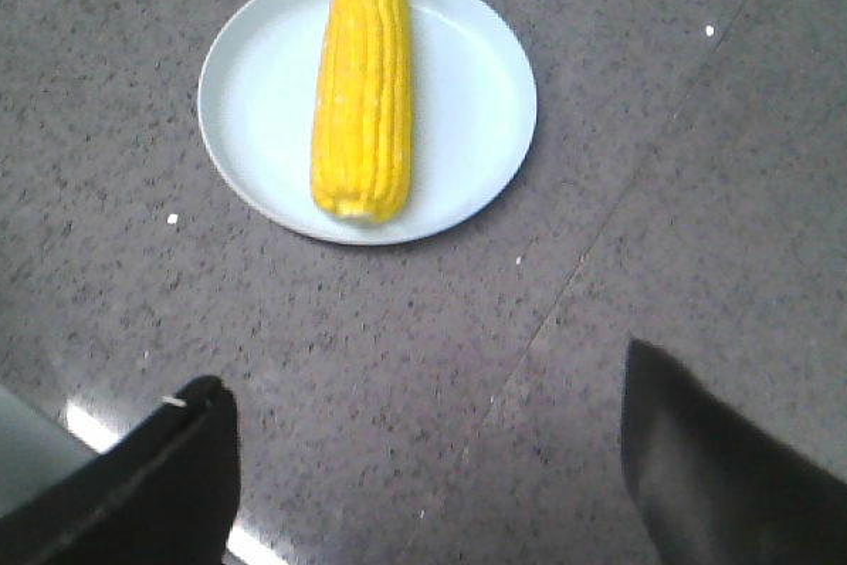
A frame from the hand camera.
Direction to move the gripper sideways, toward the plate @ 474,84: right.
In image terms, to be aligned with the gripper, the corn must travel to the right.
